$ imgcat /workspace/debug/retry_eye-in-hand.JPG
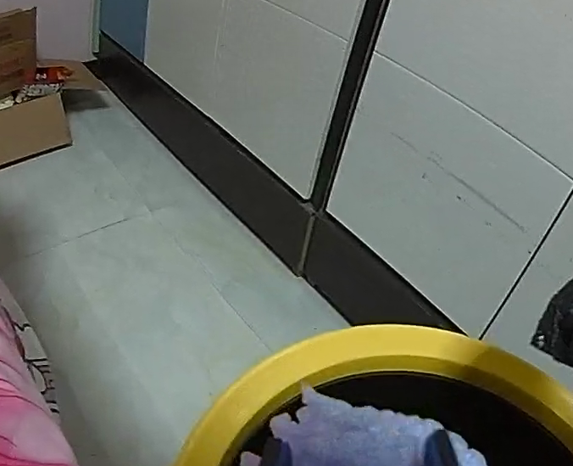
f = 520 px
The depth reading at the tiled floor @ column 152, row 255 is 108.9 centimetres.
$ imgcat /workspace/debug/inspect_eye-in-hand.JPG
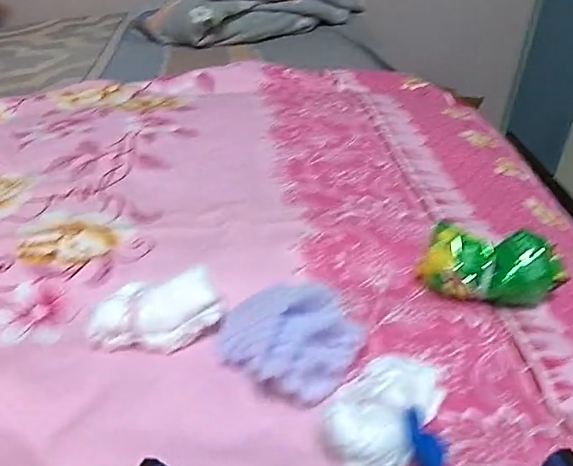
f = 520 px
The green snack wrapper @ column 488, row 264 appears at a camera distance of 34.6 centimetres.
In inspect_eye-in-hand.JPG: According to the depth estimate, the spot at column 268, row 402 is 27.8 centimetres from the camera.
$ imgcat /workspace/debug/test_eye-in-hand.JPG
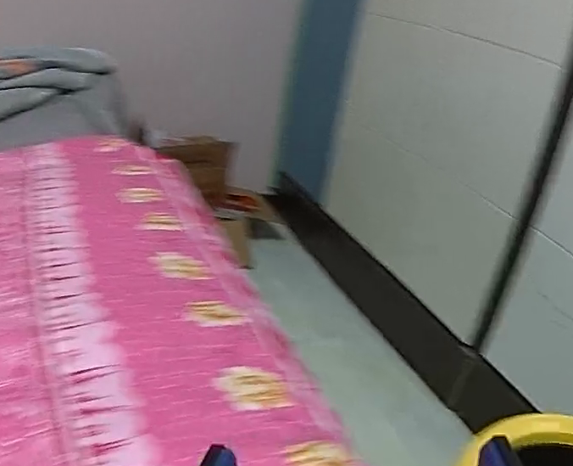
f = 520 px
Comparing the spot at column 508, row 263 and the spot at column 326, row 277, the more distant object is the spot at column 326, row 277.
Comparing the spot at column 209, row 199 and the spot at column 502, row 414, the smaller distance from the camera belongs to the spot at column 502, row 414.
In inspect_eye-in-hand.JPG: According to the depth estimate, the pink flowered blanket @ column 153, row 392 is 28.2 centimetres from the camera.
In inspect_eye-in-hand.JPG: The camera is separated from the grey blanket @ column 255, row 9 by 114.2 centimetres.
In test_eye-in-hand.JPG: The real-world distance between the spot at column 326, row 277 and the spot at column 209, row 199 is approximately 45.0 centimetres.
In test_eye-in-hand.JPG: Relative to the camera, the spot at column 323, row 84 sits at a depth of 162.6 centimetres.
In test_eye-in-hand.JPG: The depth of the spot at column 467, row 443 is 107.4 centimetres.
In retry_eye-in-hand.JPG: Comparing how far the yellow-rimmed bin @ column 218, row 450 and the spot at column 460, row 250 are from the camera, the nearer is the yellow-rimmed bin @ column 218, row 450.
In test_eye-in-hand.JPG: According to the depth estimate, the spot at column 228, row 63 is 173.4 centimetres from the camera.
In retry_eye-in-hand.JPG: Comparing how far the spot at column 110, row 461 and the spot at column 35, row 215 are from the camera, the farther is the spot at column 35, row 215.
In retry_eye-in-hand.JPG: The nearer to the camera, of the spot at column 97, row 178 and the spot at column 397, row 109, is the spot at column 397, row 109.
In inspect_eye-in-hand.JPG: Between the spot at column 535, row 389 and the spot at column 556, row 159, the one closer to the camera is the spot at column 535, row 389.
